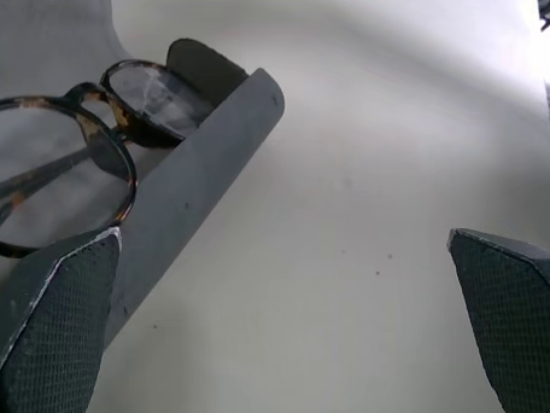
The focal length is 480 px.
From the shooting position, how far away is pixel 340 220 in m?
0.20

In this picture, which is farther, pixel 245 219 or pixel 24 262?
pixel 245 219

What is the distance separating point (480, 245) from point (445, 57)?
0.31m

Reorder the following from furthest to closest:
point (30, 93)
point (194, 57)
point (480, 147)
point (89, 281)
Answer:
1. point (480, 147)
2. point (194, 57)
3. point (30, 93)
4. point (89, 281)

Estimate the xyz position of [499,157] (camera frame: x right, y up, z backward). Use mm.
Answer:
(135, 29, -296)

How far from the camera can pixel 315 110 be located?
245mm

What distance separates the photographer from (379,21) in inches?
14.16

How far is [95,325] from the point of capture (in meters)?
0.08

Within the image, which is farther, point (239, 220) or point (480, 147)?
point (480, 147)

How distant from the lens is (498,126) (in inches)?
12.73

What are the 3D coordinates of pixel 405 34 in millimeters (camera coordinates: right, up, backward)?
(97, 129, -362)

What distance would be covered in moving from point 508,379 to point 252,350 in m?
0.08

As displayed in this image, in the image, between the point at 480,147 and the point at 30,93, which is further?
the point at 480,147

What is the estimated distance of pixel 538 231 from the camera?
258mm

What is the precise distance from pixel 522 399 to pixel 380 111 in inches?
8.31

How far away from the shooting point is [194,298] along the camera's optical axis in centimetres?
14.8

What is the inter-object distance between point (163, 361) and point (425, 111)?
227mm

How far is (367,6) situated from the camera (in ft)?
1.21

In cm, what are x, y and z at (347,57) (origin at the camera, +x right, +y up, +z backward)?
(4.5, 9.3, -29.9)

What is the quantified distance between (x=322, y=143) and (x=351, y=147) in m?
0.02

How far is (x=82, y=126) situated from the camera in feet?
0.47

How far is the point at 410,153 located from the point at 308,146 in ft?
0.21

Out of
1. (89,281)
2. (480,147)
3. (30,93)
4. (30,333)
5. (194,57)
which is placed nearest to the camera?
(30,333)
